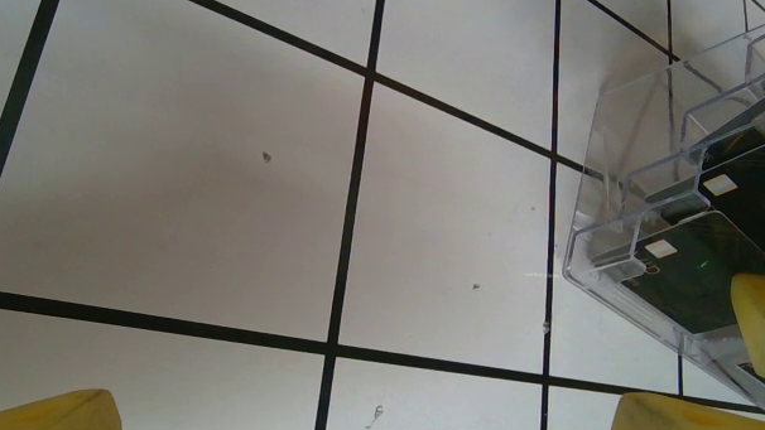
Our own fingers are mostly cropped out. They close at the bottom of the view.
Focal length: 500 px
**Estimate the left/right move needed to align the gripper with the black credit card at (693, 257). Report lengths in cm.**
About 13.9 cm to the right.

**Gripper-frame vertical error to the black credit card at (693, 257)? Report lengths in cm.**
You'd move 2.9 cm down.

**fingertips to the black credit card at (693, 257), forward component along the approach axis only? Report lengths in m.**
Around 0.114 m forward.

